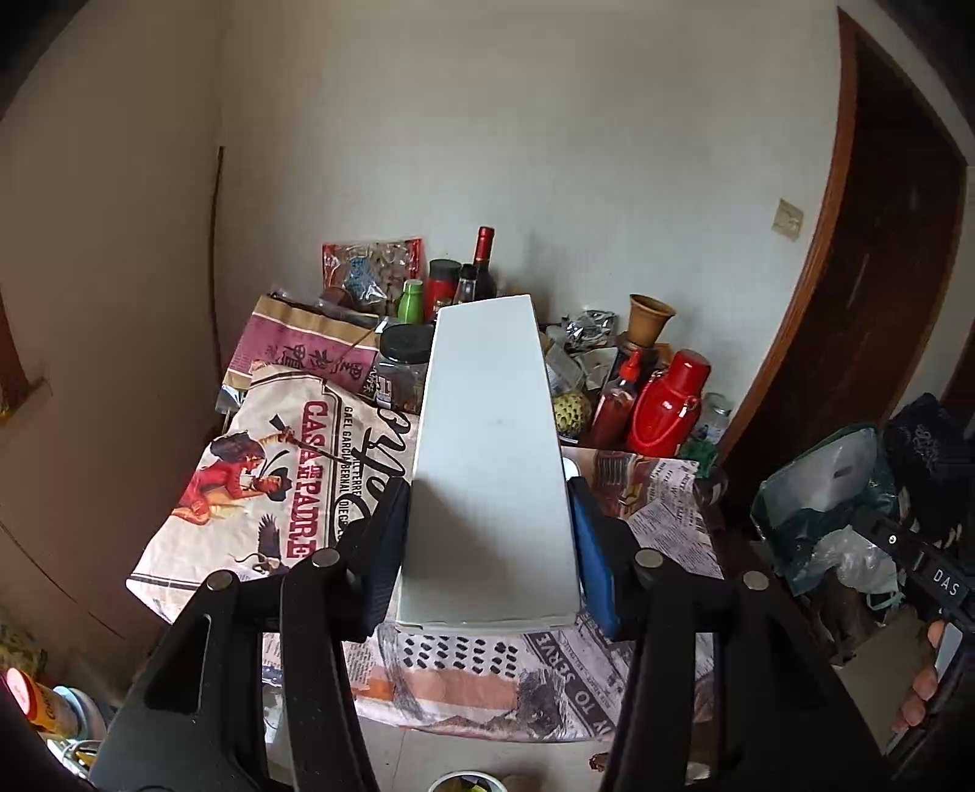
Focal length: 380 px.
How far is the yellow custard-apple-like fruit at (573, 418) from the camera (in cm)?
63.3
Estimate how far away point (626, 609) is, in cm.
6.6
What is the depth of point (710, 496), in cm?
82.0
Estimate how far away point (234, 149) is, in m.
0.63
